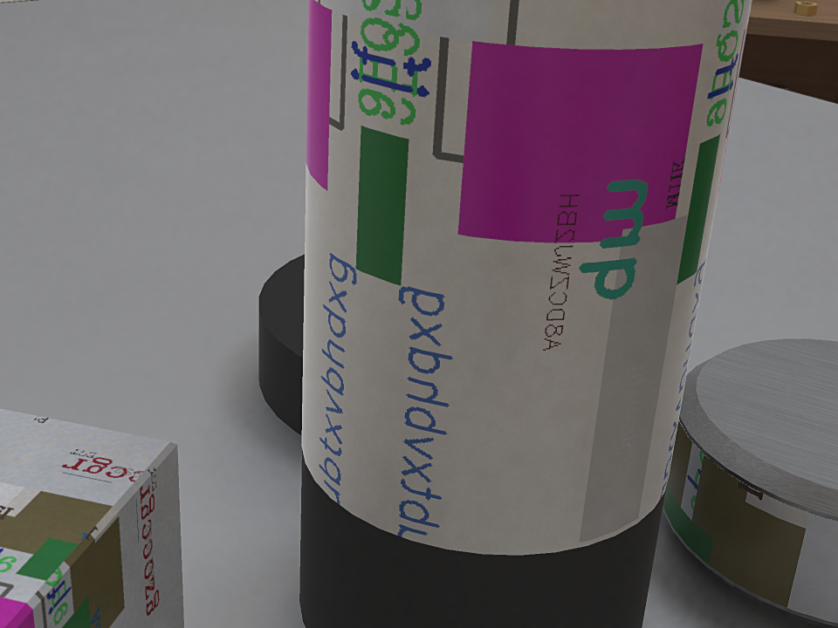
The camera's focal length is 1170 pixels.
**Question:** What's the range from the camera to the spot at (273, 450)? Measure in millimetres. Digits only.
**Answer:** 312

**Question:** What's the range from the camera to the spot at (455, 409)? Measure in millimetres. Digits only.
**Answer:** 198

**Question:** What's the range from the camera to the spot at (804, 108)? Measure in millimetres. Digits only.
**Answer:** 677

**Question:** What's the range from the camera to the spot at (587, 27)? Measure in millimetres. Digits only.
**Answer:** 170

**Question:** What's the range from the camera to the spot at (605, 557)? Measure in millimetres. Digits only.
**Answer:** 218

